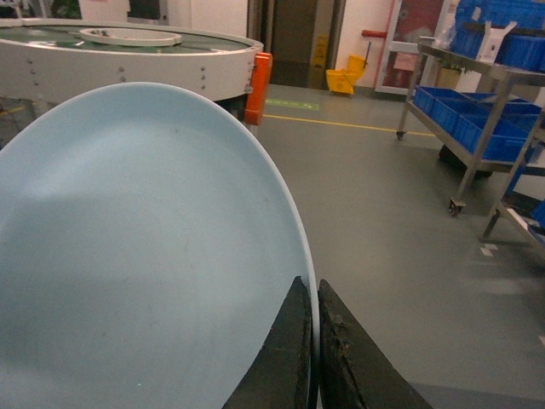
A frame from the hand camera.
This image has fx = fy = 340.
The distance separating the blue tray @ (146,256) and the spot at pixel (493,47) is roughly 269.9 cm.
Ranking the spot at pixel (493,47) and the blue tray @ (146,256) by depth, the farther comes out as the spot at pixel (493,47).
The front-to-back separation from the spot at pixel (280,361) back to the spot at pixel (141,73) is 143.8 cm.
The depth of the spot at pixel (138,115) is 13.9 cm.
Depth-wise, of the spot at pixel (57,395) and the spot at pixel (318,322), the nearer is the spot at pixel (318,322).
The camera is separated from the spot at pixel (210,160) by 12.9 cm.
